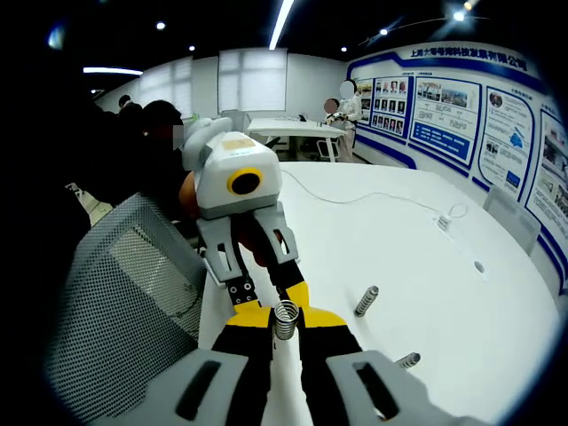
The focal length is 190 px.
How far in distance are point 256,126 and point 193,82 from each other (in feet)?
10.082

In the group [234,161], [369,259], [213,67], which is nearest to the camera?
[234,161]

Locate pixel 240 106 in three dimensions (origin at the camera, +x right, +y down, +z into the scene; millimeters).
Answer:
(-1124, -2706, 3789)

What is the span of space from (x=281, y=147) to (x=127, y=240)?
3.880 metres

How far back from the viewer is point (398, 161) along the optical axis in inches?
103.37

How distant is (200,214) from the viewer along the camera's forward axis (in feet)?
0.517

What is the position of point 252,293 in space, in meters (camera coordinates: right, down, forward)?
(-0.028, 0.060, 0.142)

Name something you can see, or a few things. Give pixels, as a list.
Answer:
- wall boards [444,120]

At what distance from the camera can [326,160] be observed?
93.78 inches

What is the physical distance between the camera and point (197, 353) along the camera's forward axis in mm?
49

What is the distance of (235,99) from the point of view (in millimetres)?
3680

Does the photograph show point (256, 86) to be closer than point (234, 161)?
No

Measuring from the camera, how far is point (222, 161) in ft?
0.391

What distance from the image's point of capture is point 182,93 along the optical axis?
3.279m

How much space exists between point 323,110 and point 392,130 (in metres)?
2.133

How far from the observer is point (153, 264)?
210mm

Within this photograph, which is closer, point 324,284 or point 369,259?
point 324,284

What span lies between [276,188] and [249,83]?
4700 millimetres
